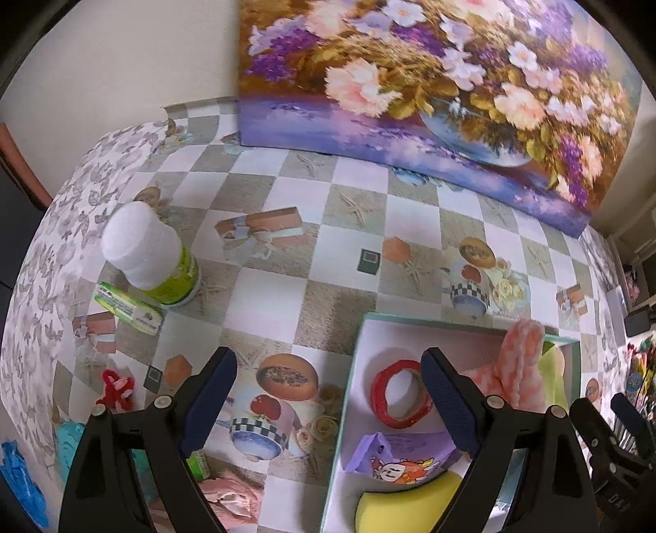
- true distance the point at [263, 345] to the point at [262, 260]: 0.080 m.
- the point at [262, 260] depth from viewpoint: 0.236 m.
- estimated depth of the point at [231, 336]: 0.207 m.
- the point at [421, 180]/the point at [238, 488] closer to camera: The point at [238, 488].
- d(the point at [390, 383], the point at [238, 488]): 0.156 m.
